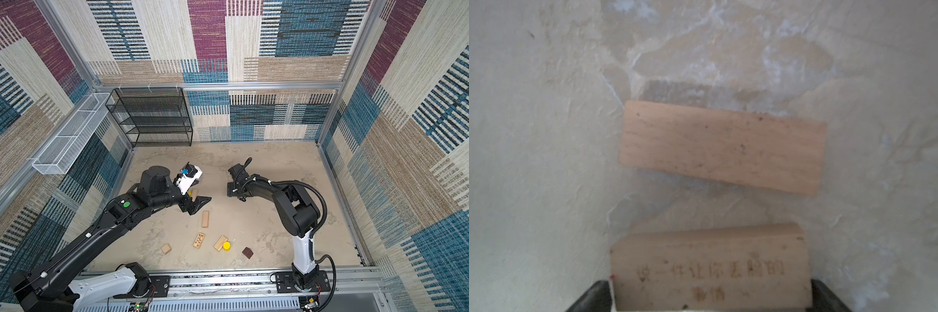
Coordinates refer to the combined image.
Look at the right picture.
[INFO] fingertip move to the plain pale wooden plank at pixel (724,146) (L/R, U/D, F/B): right 0.3 inches, up 2.0 inches, forward 0.8 inches
